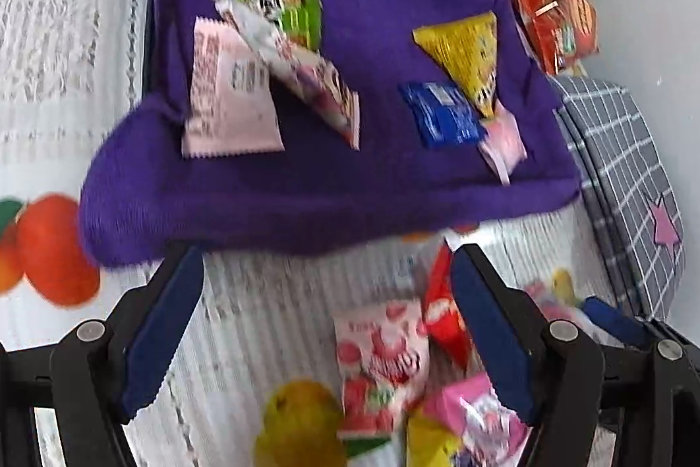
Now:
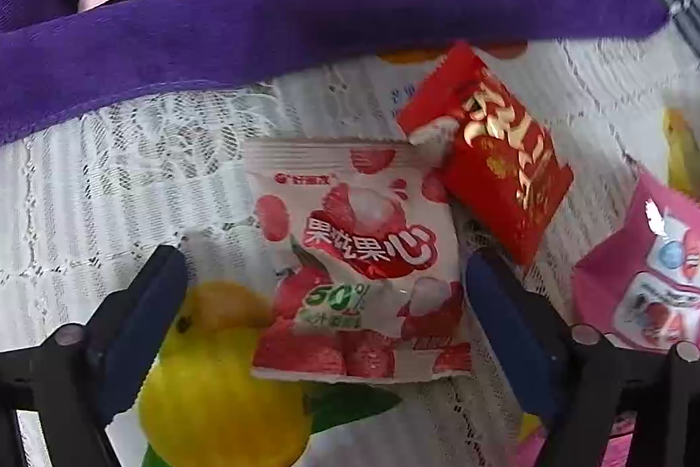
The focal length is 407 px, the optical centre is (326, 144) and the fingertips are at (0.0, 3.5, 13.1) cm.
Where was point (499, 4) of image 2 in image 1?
[474, 208]
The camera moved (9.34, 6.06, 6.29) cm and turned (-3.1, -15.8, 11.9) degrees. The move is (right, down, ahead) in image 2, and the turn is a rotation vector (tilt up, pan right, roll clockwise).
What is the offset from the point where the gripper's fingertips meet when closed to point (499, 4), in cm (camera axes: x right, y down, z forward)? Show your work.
Same point in image 1: (474, 208)
Lens distortion: too large to triangulate
Estimated depth ≈ 14.9 cm
Right of the camera ≈ 7.1 cm
Down from the camera ≈ -5.7 cm
From the fingertips = (right, down, depth) − fingertips = (7.1, -5.7, 14.9) − (0.0, 3.5, 13.1) = (7.1, -9.2, 1.8) cm
Between the fingers? no
